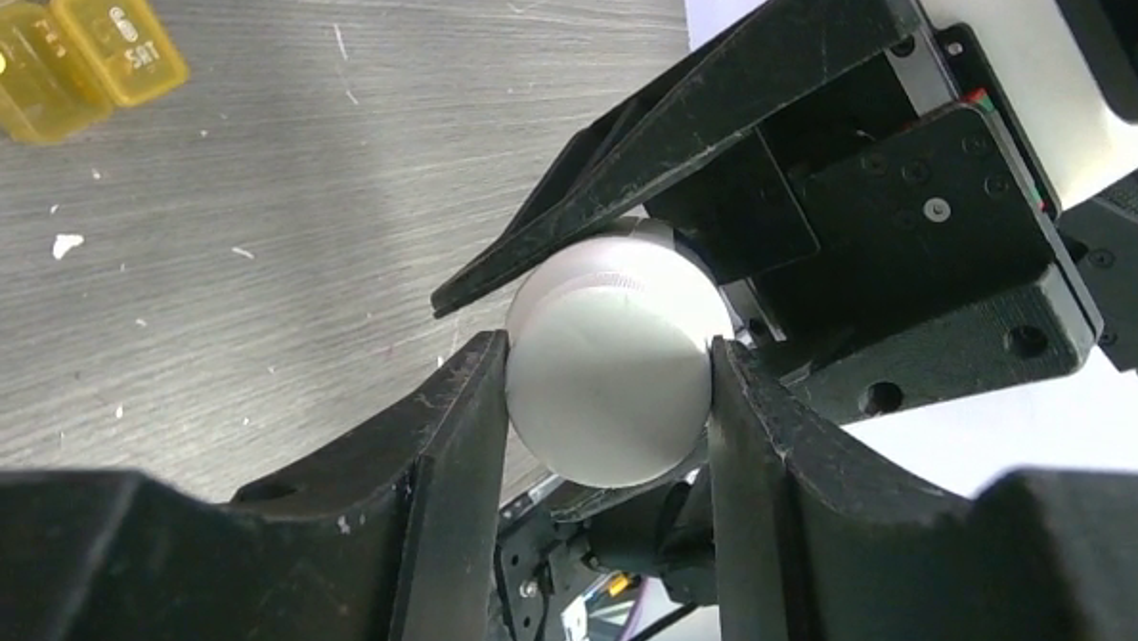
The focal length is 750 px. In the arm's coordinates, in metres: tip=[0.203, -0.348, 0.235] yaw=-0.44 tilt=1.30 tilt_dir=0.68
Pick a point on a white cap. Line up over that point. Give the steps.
White cap: at (618, 316)
Going straight down, the gripper lands at: (90, 364)
Error right in the picture ≈ -0.012 m (measured parallel to the ground, though from here the point appears right of the landing spot)
Error up in the picture ≈ 0.005 m
Picture right, in the arm's axes = (cos(yaw), sin(yaw)) = (cos(-0.44), sin(-0.44)) = (0.905, -0.426)
Picture up, in the arm's axes = (-sin(yaw), cos(yaw)) = (0.426, 0.905)
Move = error right × picture right + error up × picture up = -0.012 × (0.905, -0.426) + 0.005 × (0.426, 0.905) = (-0.009, 0.010) m
New position = tip + move = (0.203, -0.348) + (-0.009, 0.010) = (0.194, -0.338) m
Distance to move = √((-0.009)² + 0.010²) = 0.013 m
Lined up before the move (within 0.02 m)? 0.013 < 0.02, so yes
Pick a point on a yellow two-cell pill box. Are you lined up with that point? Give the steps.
Yellow two-cell pill box: at (104, 14)
Going straight down, the gripper lands at: (90, 364)
Error right in the picture ≈ -0.021 m
Error up in the picture ≈ 0.116 m
Picture right, in the arm's axes = (cos(yaw), sin(yaw)) = (cos(-0.44), sin(-0.44)) = (0.905, -0.426)
Picture up, in the arm's axes = (-sin(yaw), cos(yaw)) = (0.426, 0.905)
Move = error right × picture right + error up × picture up = -0.021 × (0.905, -0.426) + 0.116 × (0.426, 0.905) = (0.030, 0.114) m
New position = tip + move = (0.203, -0.348) + (0.030, 0.114) = (0.233, -0.234) m
Distance to move = √(0.030² + 0.114²) = 0.118 m
Lined up (within 0.02 m)? 0.118 ≥ 0.02, so no
